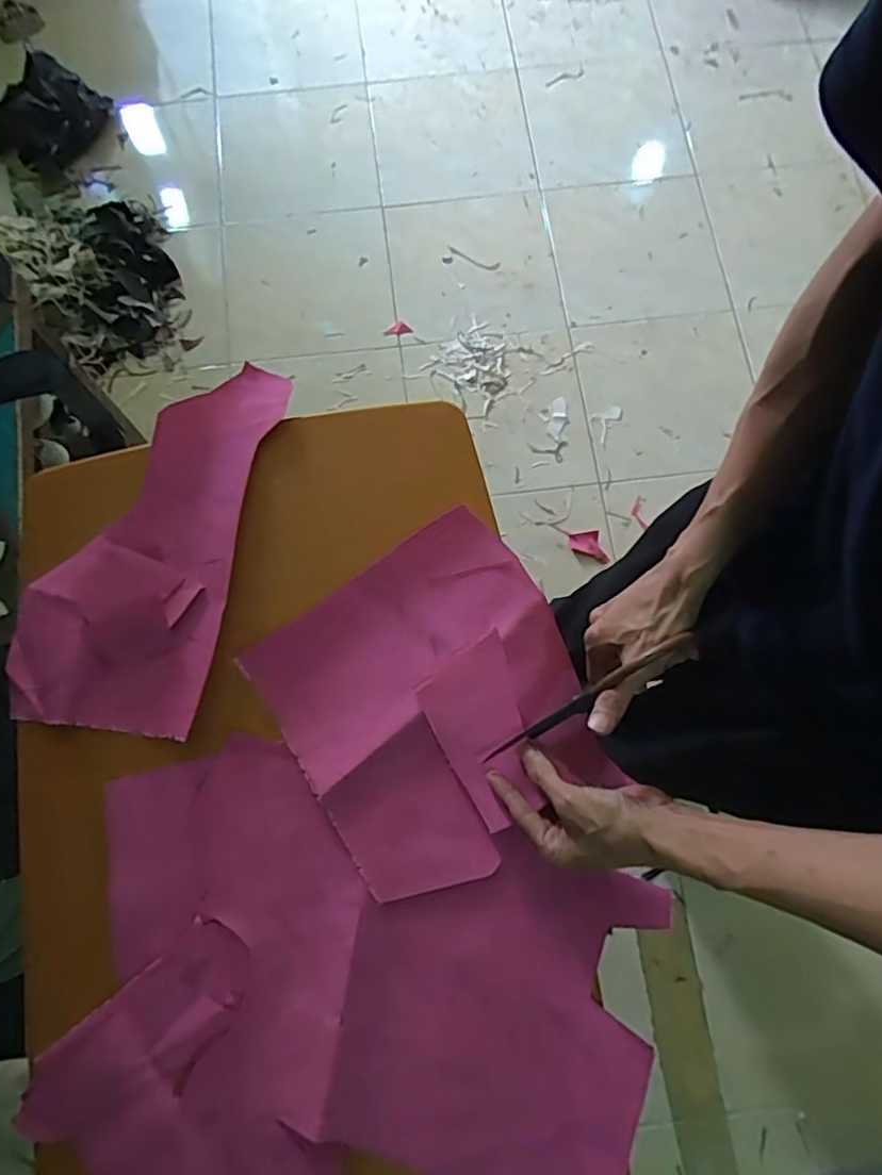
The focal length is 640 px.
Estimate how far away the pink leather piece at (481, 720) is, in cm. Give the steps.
Endpoints: (464, 650), (538, 805)
Actual span ≈ 15.2 cm
Span in the image = √((538 − 464)² + (805 − 650)²) = 172 px
Distance from the camera = focal length × actual span / span in the image = 640 × 15.2 / 172 = 56.6 cm
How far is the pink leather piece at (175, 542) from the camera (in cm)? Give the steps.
Endpoints: (244, 365), (135, 733)
Actual span ≈ 38.5 cm
Span in the image = √((244 − 135)² + (733 − 365)²) = 384 px
Distance from the camera = focal length × actual span / span in the image = 640 × 38.5 / 384 = 64.2 cm
